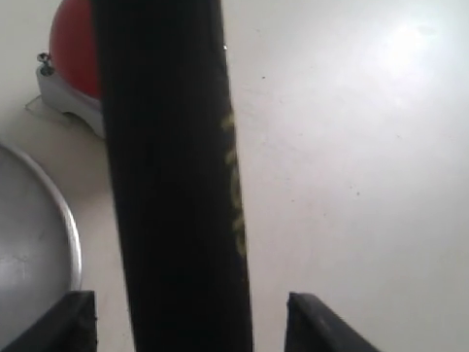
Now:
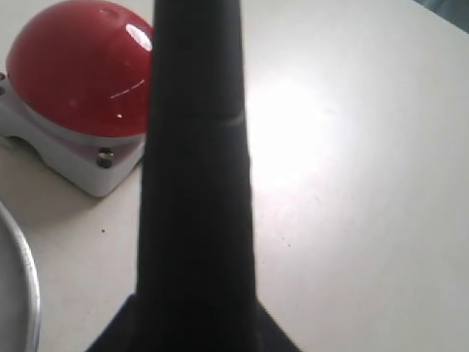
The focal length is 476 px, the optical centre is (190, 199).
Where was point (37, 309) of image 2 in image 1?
[78, 275]
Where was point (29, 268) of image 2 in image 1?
[72, 237]
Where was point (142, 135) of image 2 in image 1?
hidden
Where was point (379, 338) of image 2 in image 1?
[464, 292]
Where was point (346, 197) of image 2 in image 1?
[438, 132]
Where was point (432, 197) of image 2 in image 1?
out of view
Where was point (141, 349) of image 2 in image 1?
on the gripper
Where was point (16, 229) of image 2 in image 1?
[62, 202]
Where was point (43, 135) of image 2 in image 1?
[87, 109]
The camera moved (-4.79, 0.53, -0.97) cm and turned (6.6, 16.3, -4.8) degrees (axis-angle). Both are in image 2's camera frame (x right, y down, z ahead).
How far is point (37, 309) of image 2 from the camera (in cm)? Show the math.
In image 1: (78, 275)
Lens distortion: small
Corrected for the turn = (78, 275) rotated by (-6.6, -16.3, 4.8) degrees = (-95, 328)
Parallax in x = -95 - 37 = -132 px
Pixels from centre = -95 - 190 = -285 px
Depth = (focal length * move right - pixels from centre * move ahead) / parallax = (476 * (-4.79) - (-285) * (-0.97)) / (-132) = (-2280.04 - 276.45) / (-132) = -2556.49 / (-132) = 19.4 cm
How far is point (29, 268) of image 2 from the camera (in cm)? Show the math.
In image 1: (72, 237)
Lens distortion: small
Corrected for the turn = (72, 237) rotated by (-6.6, -16.3, 4.8) degrees = (-97, 284)
Parallax in x = -97 - 29 = -126 px
Pixels from centre = -97 - 190 = -287 px
Depth = (focal length * move right - pixels from centre * move ahead) / parallax = (476 * (-4.79) - (-287) * (-0.97)) / (-126) = (-2280.04 - 278.39) / (-126) = -2558.43 / (-126) = 20.3 cm
